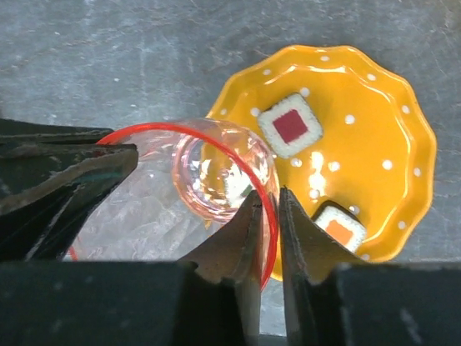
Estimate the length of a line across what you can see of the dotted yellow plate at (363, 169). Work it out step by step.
Actual span ≈ 17.9 cm
Opposite edges: (266, 59), (425, 213)
Span in pixels = √((425 - 266)² + (213 - 59)²) = 221 px
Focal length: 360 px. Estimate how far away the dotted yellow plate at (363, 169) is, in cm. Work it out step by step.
Distance from the camera = focal length × actual span / span in pixels = 360 × 17.9 / 221 = 29.2 cm
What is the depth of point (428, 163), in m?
0.293
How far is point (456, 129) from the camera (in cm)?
31.3
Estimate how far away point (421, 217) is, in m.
0.295
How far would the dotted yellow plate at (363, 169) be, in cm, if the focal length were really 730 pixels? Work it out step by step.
Distance from the camera = focal length × actual span / span in pixels = 730 × 17.9 / 221 = 59.1 cm
